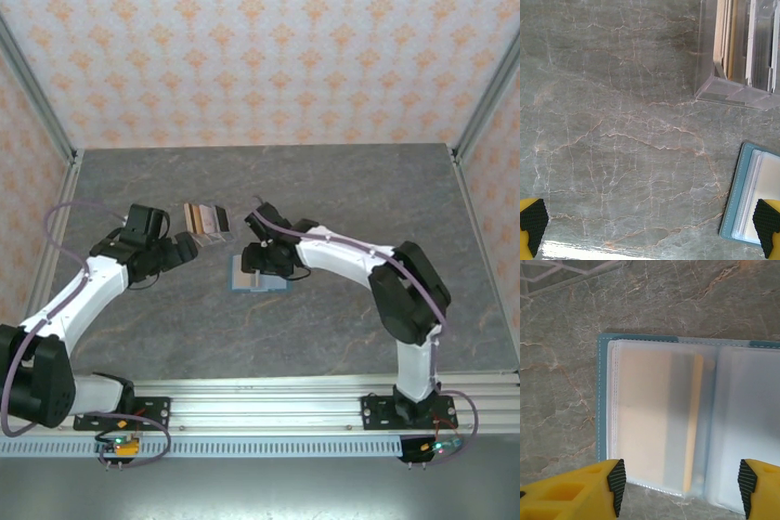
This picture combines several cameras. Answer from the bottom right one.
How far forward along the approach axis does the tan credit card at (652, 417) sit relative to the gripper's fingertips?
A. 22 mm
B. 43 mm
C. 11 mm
B
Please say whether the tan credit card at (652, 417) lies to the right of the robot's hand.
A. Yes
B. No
B
